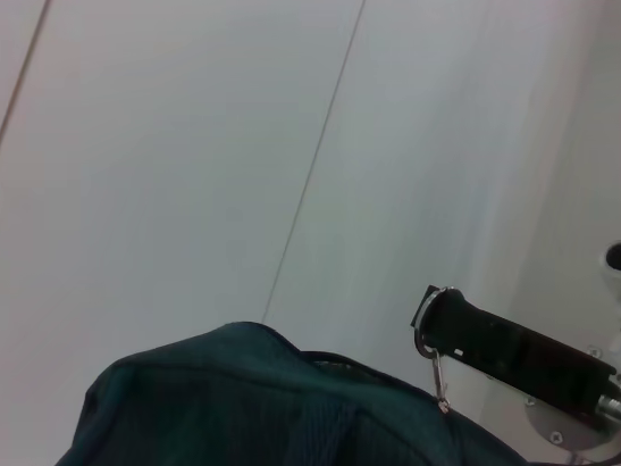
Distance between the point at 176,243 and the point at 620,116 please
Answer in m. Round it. 1.16
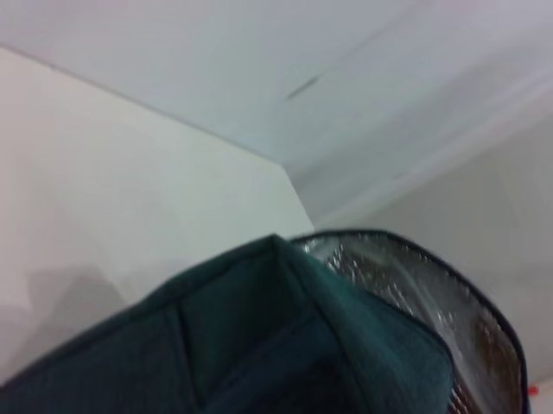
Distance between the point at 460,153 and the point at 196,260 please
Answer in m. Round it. 1.01
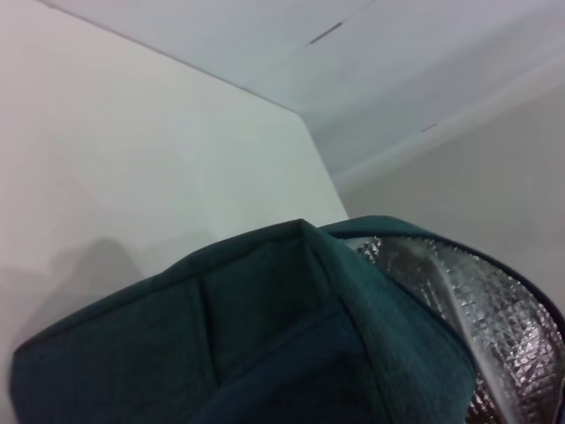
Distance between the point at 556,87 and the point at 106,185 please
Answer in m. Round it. 1.24
